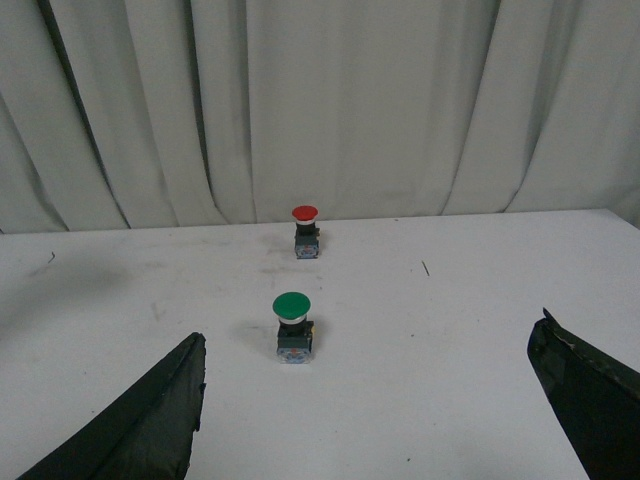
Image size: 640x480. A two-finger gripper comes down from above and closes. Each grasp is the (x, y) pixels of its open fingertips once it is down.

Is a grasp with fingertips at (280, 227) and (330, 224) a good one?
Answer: Yes

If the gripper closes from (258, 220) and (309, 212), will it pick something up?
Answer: No

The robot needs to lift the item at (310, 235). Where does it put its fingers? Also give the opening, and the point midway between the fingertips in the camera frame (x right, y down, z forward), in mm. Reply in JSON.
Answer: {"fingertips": [[287, 228], [325, 230]], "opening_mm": 58, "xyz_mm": [-22, -23, 595]}

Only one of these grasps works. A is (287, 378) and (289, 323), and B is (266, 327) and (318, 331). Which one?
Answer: B

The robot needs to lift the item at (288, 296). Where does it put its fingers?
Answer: [[265, 325], [321, 327]]

